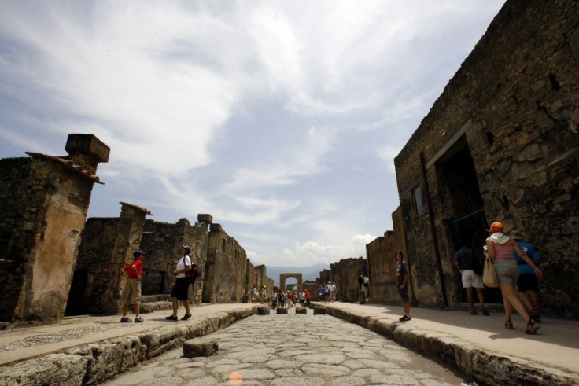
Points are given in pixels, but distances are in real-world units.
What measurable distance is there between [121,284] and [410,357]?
21.7 feet

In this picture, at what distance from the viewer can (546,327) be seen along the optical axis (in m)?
3.62

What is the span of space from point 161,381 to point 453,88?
8.20 meters

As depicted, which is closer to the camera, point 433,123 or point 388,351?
point 388,351

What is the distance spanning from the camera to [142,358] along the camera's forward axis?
3.45m

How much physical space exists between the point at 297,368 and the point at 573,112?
16.8 feet

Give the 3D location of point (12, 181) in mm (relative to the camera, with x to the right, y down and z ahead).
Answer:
(-8150, -348, 8805)

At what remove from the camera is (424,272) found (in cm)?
897

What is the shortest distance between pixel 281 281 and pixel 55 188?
4288 cm

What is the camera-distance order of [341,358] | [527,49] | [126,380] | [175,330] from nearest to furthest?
1. [126,380]
2. [341,358]
3. [175,330]
4. [527,49]

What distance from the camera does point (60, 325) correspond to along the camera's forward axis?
477 centimetres

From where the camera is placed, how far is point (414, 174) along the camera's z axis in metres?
9.78

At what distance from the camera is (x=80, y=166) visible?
5.95 meters

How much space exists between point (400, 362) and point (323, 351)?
97 cm

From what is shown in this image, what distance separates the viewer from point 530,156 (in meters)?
5.06

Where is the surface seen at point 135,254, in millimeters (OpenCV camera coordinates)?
(-3131, 1249, 6082)

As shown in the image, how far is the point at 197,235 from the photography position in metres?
13.1

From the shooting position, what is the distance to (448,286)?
768cm

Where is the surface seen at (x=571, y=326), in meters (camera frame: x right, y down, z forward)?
(3.40, 1.61, 3.60)

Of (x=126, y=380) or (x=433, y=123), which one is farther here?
(x=433, y=123)

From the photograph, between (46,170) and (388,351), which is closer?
(388,351)

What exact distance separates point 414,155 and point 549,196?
5191 millimetres

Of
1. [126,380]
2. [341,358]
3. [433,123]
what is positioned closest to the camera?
[126,380]
